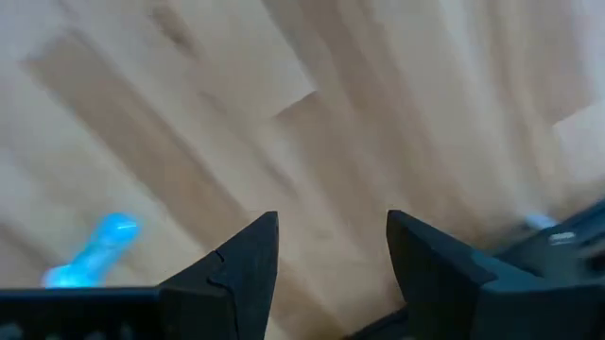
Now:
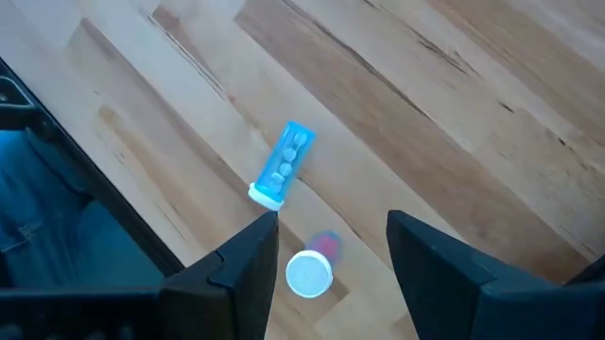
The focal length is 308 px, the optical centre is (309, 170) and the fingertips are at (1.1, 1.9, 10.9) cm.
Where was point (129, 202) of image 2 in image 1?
out of view
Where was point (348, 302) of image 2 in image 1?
out of view
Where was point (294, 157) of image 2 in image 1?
[117, 245]
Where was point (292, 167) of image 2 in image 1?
[114, 253]
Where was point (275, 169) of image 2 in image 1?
[95, 252]
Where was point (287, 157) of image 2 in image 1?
[109, 244]
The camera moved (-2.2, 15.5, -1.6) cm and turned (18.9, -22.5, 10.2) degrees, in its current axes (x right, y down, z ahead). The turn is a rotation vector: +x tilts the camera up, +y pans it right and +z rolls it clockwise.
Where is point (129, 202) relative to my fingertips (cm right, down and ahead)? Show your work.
In image 1: out of view, so can't triangulate
Estimated depth: about 27.7 cm
Right of the camera: about -16.4 cm
Down from the camera: about 2.9 cm
Offset = (right, down, depth) - fingertips = (-16.4, 2.9, 27.7) - (1.1, 1.9, 10.9) = (-17.5, 1.0, 16.8) cm
If I closed now, would that point be between the fingertips? no
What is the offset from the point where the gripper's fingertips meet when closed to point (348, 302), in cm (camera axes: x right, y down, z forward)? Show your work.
In image 1: out of view, so can't triangulate
Estimated depth: about 23.7 cm
Right of the camera = (x - centre x) * depth / focal length = (348 - 309) * 23.7 / 308 = 3.0 cm
Down from the camera = (y - centre y) * depth / focal length = (302 - 170) * 23.7 / 308 = 10.2 cm
Offset = (right, down, depth) - fingertips = (3.0, 10.2, 23.7) - (1.1, 1.9, 10.9) = (1.9, 8.3, 12.8) cm
If I closed now, would that point be between the fingertips? no
